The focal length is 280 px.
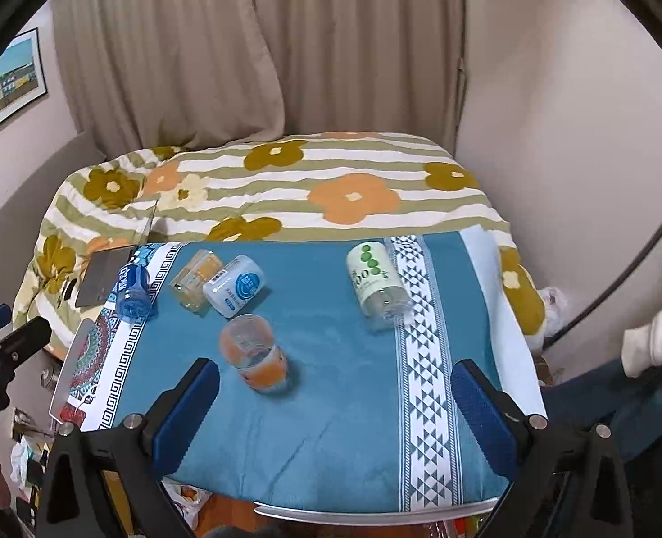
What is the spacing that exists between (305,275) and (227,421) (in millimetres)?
235

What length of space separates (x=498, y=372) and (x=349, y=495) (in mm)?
213

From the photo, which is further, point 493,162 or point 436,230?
point 493,162

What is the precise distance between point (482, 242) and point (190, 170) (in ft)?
3.842

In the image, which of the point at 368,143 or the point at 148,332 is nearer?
the point at 148,332

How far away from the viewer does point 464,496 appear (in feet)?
0.631

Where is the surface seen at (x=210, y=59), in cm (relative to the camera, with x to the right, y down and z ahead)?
(-56.4, -99.9, 93.3)

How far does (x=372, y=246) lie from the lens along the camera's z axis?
1.200ft

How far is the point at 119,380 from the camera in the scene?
29.8cm

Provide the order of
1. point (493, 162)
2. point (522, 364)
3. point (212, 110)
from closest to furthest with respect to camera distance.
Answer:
point (522, 364), point (493, 162), point (212, 110)

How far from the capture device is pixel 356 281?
349 millimetres

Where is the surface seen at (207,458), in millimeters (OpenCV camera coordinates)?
(-142, 213, 238)

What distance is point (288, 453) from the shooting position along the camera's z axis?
0.247 m

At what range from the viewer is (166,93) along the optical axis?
3.457 ft

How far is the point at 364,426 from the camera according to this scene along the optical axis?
265 millimetres

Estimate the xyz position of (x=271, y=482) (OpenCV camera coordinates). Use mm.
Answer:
(-64, 224, 223)

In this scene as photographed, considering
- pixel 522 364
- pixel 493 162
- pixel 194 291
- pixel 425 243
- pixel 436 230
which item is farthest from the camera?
pixel 493 162

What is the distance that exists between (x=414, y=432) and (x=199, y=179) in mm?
1150

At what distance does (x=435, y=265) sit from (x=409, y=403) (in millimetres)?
225

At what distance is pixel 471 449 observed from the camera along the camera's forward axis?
23.0 cm

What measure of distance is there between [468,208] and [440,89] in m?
0.856

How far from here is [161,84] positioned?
999 mm

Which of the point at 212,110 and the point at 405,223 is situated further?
the point at 212,110
